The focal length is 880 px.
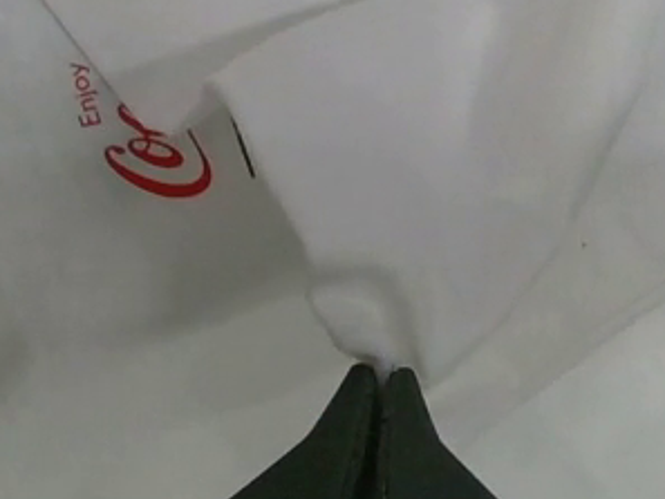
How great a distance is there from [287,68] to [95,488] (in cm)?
10.1

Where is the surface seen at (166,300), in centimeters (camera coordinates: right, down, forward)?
(-3.5, 1.1, 19.3)

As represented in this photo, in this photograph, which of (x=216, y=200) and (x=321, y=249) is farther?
(x=216, y=200)

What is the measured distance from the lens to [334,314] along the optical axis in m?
0.167

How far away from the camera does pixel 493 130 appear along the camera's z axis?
7.66 inches

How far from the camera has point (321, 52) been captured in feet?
0.604

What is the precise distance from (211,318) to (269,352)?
0.017m

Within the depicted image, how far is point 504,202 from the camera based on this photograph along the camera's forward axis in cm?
19.1

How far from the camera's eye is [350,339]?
0.548 ft

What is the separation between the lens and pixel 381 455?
0.334 ft

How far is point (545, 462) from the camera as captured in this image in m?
0.253

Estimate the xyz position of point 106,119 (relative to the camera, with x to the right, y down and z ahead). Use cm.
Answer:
(-4.4, -2.5, 17.7)

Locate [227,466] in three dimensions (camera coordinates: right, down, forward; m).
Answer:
(-0.025, 0.052, 0.210)

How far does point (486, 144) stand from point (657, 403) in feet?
0.406

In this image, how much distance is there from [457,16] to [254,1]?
0.151ft

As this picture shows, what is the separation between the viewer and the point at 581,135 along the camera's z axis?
7.95 inches

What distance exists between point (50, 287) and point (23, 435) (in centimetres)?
3.3

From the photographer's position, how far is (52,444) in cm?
19.1

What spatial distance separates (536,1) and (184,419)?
0.413 feet

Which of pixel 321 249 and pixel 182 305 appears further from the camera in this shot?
pixel 182 305
